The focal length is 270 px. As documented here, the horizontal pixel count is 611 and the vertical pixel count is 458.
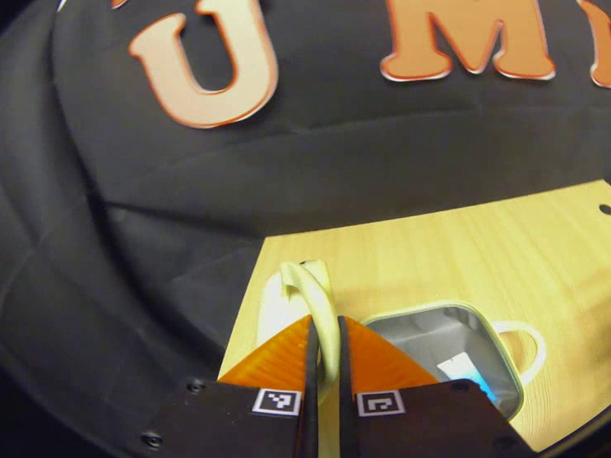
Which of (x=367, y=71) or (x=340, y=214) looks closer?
(x=367, y=71)

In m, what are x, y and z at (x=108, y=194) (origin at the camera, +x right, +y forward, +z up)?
(-0.605, 0.634, 0.101)

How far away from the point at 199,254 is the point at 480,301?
759 mm

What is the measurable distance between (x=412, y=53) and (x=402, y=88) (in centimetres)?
7.8

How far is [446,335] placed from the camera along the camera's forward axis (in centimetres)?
39.3

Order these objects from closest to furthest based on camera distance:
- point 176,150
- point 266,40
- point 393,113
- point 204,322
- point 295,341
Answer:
point 295,341 → point 266,40 → point 393,113 → point 176,150 → point 204,322

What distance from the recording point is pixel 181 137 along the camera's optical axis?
0.500 meters

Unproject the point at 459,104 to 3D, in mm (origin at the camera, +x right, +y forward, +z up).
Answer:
(290, 384, 267)

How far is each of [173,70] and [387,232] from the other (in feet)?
2.229

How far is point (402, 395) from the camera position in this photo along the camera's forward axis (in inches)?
2.70

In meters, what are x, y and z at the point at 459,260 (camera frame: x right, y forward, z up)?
(0.356, 0.538, -0.091)

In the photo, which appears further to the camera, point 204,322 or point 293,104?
point 204,322

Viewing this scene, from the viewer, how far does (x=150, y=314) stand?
737 millimetres

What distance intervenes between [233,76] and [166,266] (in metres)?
0.682

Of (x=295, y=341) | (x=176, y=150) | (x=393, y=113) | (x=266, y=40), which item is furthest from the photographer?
(x=176, y=150)

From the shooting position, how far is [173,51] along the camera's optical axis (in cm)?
34.5

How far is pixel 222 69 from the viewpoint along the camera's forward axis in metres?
0.378

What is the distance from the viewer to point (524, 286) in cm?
41.3

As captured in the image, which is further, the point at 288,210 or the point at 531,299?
the point at 288,210

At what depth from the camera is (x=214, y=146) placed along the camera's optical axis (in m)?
0.514

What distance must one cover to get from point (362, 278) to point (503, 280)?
1.084 feet

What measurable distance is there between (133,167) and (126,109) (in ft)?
0.581

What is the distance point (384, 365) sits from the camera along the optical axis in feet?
0.314
